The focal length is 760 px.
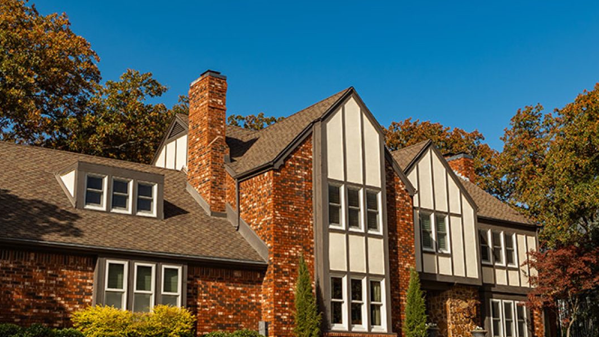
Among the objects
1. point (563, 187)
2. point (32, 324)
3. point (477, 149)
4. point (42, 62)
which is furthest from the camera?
point (477, 149)

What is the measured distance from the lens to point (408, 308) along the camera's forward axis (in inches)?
1001

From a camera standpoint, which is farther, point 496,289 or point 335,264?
point 496,289

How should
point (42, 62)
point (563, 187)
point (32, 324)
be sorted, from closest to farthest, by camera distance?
1. point (32, 324)
2. point (563, 187)
3. point (42, 62)

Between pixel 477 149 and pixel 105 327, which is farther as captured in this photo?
pixel 477 149

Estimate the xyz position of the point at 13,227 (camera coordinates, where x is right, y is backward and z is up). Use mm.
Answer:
(-7659, -20318, -1579)

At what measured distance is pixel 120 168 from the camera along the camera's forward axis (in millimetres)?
24025

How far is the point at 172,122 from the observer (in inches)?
1196

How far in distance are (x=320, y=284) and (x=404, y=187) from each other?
575 cm

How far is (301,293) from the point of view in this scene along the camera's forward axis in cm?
2308

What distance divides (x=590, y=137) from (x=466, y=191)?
515 centimetres

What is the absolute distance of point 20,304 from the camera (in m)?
19.7

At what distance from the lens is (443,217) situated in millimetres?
29455

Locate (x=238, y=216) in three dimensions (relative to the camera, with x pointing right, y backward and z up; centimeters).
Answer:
(-206, -2569, -163)

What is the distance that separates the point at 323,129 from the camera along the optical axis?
84.0ft

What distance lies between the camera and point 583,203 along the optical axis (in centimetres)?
2984

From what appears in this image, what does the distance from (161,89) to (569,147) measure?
20.1m

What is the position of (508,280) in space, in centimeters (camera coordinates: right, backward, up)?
(868, -3158, -467)

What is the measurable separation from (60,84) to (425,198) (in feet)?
63.7

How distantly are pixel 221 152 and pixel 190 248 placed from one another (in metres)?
5.01

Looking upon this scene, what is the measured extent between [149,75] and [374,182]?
1673cm

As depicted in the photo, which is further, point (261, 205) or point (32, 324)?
point (261, 205)

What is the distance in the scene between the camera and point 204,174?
2693 centimetres
